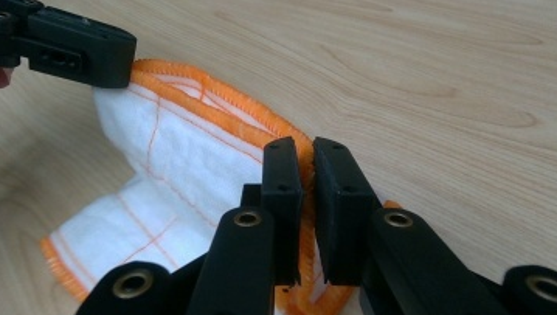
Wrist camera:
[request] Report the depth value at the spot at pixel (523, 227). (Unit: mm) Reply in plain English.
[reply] The distance from the camera to the spot at pixel (523, 227) is 152 mm.
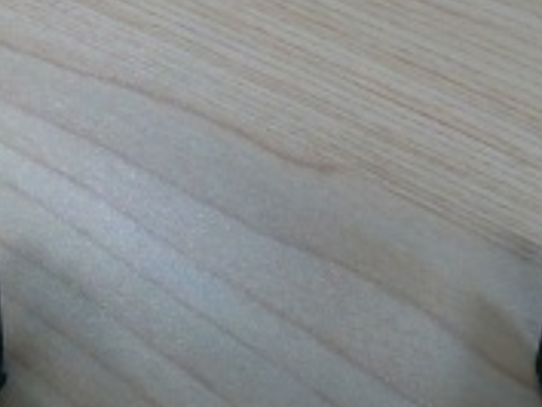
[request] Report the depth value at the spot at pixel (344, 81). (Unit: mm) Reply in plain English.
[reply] The distance from the camera to the spot at pixel (344, 81) is 130 mm.
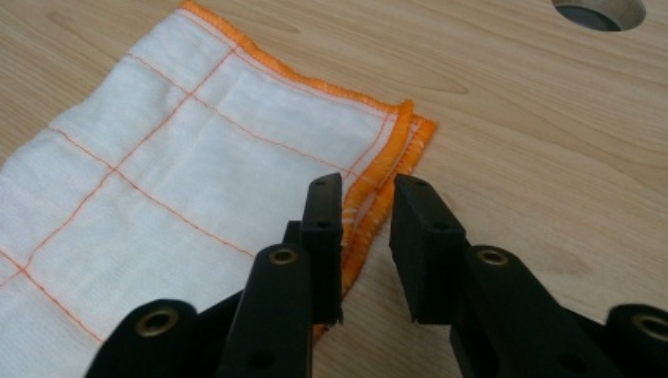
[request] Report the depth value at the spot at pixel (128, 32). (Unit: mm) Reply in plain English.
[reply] The distance from the camera to the spot at pixel (128, 32) is 197 mm.
